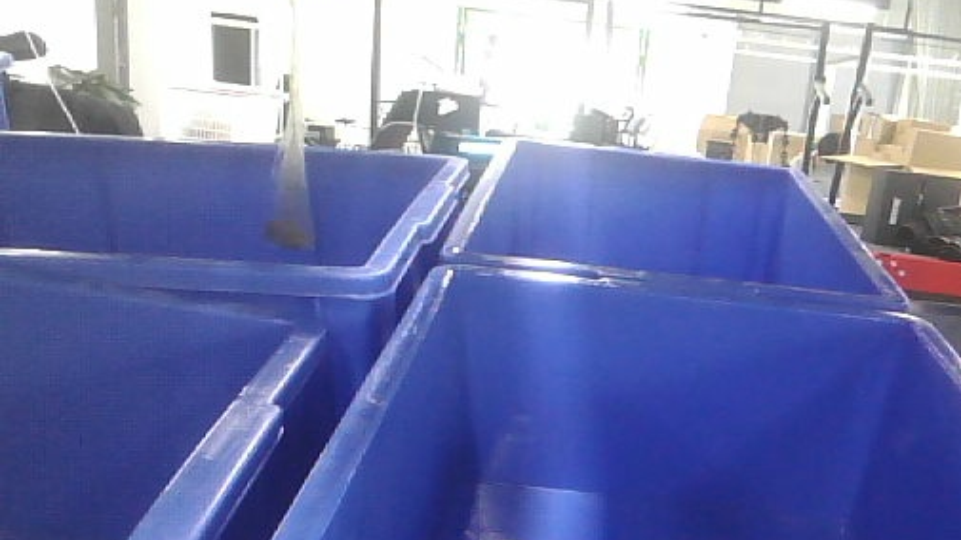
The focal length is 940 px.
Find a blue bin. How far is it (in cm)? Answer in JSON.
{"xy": [573, 210], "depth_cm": 109.6}
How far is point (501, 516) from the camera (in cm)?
67.1
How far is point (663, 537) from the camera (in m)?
0.671
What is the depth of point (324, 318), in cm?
54.5
